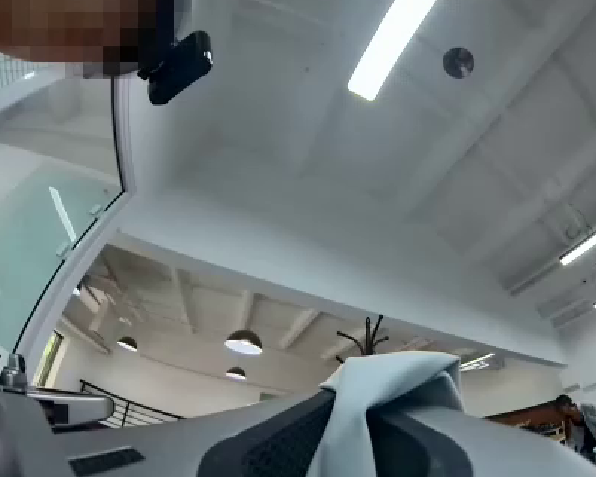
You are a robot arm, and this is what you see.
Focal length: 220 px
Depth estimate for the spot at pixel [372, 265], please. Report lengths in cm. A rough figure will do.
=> Around 211 cm
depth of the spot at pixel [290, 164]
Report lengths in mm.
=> Around 2541 mm
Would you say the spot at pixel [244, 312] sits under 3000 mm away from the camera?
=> Nope
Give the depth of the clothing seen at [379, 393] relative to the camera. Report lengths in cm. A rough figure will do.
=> Around 7 cm
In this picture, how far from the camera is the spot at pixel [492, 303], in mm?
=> Around 2445 mm
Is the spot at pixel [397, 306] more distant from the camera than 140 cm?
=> Yep
